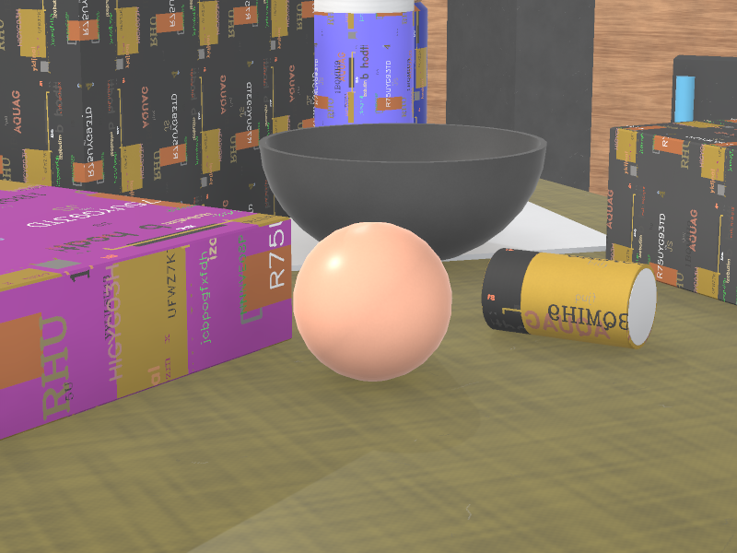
The distance of the battery seen at (570, 297) from the bowl seen at (405, 191) is about 127 mm.
The distance of the spot at (607, 456) from the ball seen at (372, 301) is about 100 mm.
The distance of the spot at (427, 131) from the spot at (260, 388) is about 306 mm.
The distance of the spot at (225, 307) from the spot at (228, 118) is about 237 mm.
The distance of the spot at (710, 244) from the spot at (367, 347) is about 214 mm.
Along the camera's viewing axis, the ball seen at (372, 301) is 559 mm out.
